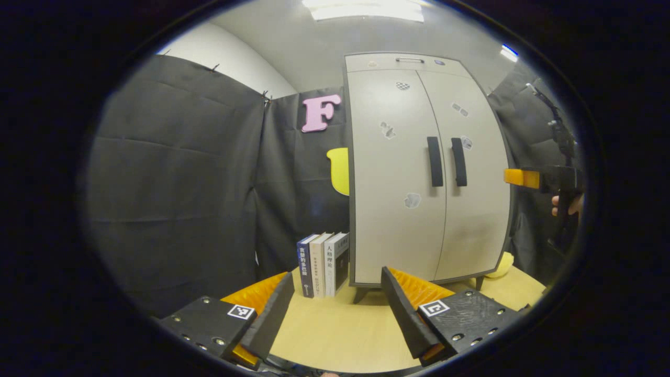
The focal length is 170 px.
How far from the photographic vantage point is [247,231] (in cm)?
97.4

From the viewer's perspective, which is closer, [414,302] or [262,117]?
[414,302]

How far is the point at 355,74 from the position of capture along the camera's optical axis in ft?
1.638

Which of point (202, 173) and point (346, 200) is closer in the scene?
point (202, 173)

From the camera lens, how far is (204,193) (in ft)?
2.372

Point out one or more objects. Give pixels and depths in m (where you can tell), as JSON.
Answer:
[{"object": "wooden table", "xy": [335, 340]}, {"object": "shoe cabinet", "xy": [426, 173], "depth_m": 0.430}]

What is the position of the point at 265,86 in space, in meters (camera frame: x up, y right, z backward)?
(1.601, -0.923, -1.713)

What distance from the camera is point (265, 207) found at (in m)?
1.111

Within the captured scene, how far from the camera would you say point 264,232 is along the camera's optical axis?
110.8 cm

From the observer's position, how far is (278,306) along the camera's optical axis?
9.1cm

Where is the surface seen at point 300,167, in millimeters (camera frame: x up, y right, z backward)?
(176, -224, -1110)

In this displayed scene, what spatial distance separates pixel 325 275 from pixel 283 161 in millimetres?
882

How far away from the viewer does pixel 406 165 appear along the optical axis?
0.450 m

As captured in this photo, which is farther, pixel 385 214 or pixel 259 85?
pixel 259 85

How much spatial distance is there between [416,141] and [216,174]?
1008mm

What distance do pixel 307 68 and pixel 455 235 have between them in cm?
303.2

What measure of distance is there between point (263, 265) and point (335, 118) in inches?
54.04

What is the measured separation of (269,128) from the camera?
116.3 centimetres
